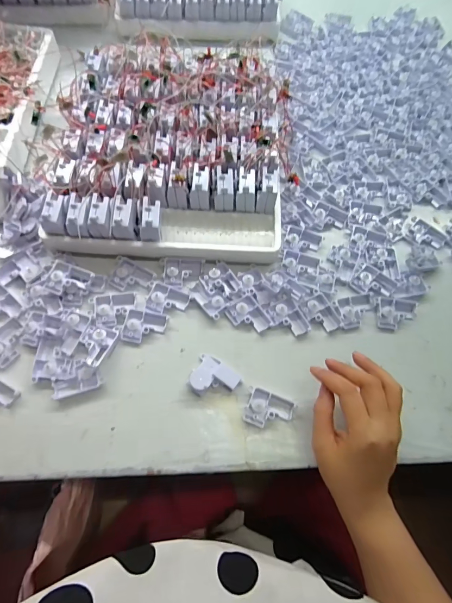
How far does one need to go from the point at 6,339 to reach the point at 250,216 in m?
0.310

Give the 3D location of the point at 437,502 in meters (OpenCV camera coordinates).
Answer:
(0.630, 0.599, 1.051)

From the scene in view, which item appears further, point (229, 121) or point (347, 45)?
point (347, 45)

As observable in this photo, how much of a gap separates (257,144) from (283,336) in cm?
23.7

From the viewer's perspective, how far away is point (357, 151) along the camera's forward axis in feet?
1.705

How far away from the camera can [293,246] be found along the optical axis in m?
0.447

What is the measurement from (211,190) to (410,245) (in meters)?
0.268

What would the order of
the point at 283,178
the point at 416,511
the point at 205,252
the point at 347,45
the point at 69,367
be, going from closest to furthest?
1. the point at 69,367
2. the point at 205,252
3. the point at 283,178
4. the point at 347,45
5. the point at 416,511

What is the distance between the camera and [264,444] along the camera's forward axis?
35.6cm

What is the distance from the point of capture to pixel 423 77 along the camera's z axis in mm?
600

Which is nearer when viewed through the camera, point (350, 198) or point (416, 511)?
point (350, 198)

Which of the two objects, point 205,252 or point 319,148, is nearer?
point 205,252

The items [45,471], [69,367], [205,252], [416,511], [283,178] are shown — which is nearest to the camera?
[45,471]

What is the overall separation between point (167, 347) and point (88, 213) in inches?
6.73

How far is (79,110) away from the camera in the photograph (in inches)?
17.81

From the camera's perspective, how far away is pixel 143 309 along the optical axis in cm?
40.6

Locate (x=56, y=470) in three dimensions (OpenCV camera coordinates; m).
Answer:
(-0.161, 0.161, 0.337)

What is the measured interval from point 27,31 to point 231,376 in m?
0.599

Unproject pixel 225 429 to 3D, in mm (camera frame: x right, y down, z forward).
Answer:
(0, 131, 359)

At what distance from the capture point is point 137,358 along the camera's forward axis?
385 millimetres

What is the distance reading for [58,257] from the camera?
0.422m

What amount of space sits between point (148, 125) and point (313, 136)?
9.71 inches

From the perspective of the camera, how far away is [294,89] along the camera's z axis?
570 millimetres
